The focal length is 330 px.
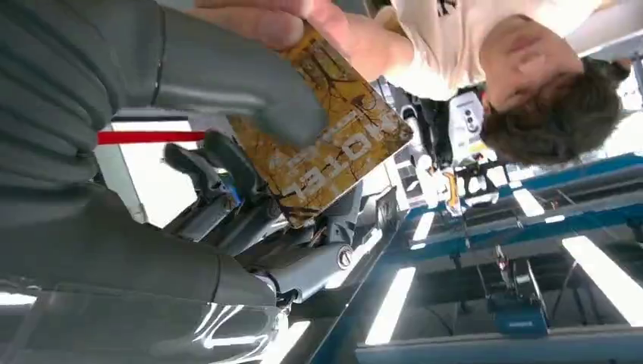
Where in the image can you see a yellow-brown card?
[326,145]

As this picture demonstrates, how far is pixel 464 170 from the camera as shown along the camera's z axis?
1.98 metres

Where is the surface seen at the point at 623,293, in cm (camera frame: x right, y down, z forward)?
(201.1, 73.0, 216.9)

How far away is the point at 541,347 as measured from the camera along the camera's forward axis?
192.9 centimetres

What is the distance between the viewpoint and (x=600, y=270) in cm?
251.2

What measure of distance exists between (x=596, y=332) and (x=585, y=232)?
2.10m

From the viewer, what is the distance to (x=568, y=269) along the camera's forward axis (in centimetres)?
281.2

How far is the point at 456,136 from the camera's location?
1826mm

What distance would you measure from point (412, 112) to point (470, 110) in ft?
1.02

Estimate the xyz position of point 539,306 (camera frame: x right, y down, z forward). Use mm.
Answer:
(1256, 707, 1876)

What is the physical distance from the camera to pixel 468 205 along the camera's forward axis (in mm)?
1991

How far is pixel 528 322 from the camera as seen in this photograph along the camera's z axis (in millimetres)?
1853

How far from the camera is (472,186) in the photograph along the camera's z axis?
197.3cm
